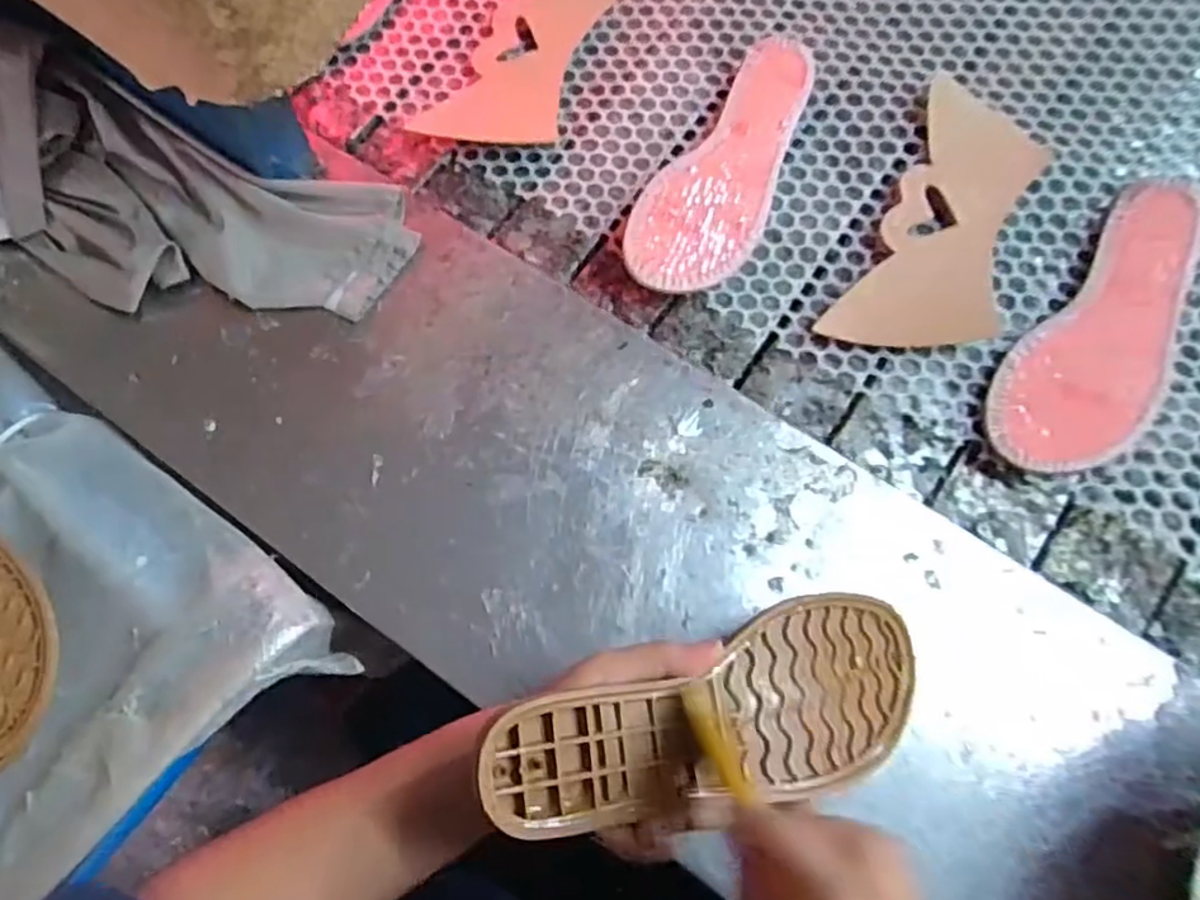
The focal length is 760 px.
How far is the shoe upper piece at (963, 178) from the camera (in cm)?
50.4
